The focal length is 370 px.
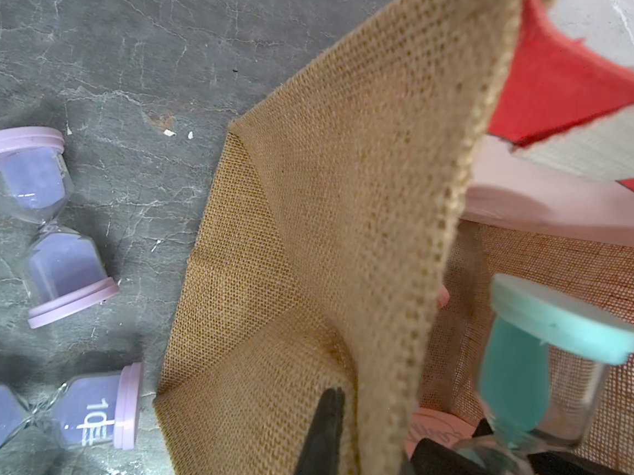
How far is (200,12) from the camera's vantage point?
0.921 feet

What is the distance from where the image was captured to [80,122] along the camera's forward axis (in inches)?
10.04

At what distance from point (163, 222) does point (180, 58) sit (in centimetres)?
11.4

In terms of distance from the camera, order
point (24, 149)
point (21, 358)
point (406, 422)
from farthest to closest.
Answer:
point (21, 358), point (24, 149), point (406, 422)

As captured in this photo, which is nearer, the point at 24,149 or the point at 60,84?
the point at 24,149

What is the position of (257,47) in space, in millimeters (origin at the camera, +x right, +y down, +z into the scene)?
(-47, -145, 294)

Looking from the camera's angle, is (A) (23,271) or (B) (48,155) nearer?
(B) (48,155)

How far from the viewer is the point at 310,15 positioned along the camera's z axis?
0.311 metres

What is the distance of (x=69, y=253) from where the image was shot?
0.228m

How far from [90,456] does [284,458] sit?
0.194 meters

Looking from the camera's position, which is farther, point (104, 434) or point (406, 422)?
point (104, 434)

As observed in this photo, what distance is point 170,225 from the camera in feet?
0.894

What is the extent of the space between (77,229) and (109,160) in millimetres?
46

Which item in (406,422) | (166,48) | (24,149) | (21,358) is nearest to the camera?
(406,422)

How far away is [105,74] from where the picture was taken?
260 millimetres

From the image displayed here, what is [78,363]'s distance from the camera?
0.834 feet

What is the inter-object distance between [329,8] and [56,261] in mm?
273

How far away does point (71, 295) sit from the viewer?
0.715 feet

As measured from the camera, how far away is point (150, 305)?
0.268 metres

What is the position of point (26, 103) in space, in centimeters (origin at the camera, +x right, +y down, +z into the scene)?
(-18.1, -8.0, 24.6)

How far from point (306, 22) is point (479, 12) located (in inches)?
11.45

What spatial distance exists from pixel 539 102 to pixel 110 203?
0.262 m

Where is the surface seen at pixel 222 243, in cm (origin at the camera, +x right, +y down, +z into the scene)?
(-5.9, 0.3, 24.4)
